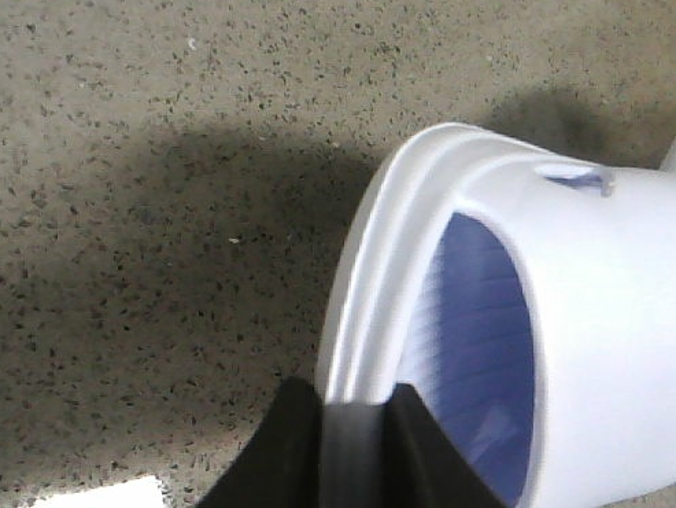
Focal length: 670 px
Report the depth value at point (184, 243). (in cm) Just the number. 23.5
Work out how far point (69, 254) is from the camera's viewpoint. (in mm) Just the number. 212
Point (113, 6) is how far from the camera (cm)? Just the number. 23.3
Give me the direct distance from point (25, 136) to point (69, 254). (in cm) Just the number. 3.8
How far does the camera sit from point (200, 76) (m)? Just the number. 0.250
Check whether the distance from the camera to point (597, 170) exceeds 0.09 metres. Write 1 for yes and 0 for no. 1
